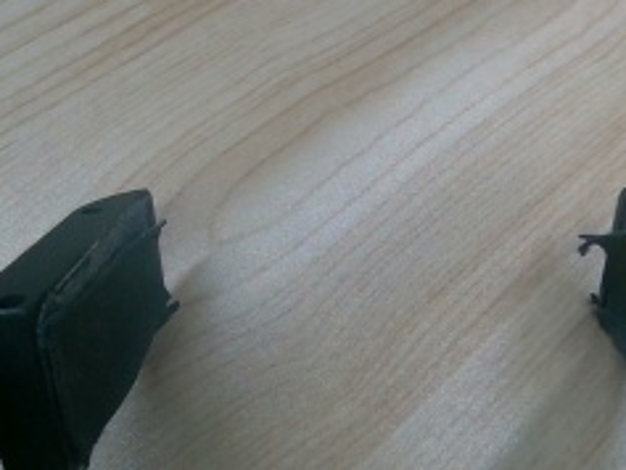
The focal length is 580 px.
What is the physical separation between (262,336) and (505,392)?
1.90 inches

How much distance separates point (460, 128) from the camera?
12.8cm

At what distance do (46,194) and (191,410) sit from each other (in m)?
0.057

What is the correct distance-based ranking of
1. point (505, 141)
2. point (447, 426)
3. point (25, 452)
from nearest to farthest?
1. point (25, 452)
2. point (447, 426)
3. point (505, 141)

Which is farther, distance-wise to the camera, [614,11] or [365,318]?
[614,11]

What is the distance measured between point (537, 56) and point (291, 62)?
0.194ft

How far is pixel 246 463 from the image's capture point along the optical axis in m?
0.105

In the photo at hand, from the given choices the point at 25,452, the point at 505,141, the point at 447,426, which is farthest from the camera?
the point at 505,141

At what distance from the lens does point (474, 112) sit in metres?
0.130

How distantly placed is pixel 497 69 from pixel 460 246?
4.6 centimetres

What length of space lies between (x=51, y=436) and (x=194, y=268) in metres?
0.052

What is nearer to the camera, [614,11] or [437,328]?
[437,328]

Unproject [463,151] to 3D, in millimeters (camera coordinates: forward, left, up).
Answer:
(126, -34, 18)

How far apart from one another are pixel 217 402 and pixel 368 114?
2.75 inches

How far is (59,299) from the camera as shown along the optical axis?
0.070m

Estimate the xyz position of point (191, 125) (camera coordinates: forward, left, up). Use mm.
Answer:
(131, 27, 25)

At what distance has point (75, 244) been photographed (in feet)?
0.265

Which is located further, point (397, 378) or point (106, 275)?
point (397, 378)

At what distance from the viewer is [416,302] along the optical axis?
0.376 ft

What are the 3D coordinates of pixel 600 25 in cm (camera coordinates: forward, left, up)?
(13.9, -7.2, 5.2)

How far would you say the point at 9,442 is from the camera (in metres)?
0.071

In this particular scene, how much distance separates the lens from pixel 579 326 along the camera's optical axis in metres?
0.111

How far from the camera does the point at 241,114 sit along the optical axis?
13.2 centimetres
